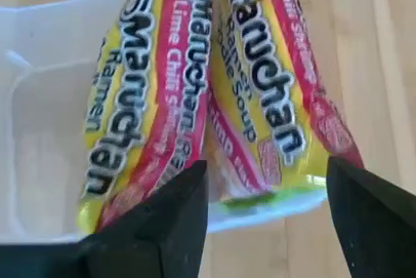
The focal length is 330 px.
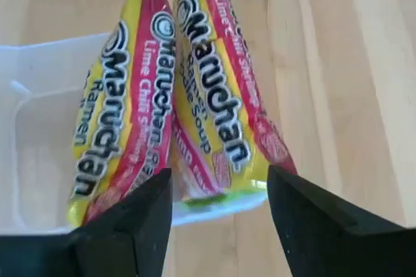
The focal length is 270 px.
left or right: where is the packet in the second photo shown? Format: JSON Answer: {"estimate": "left"}
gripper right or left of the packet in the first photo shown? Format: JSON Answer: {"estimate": "right"}
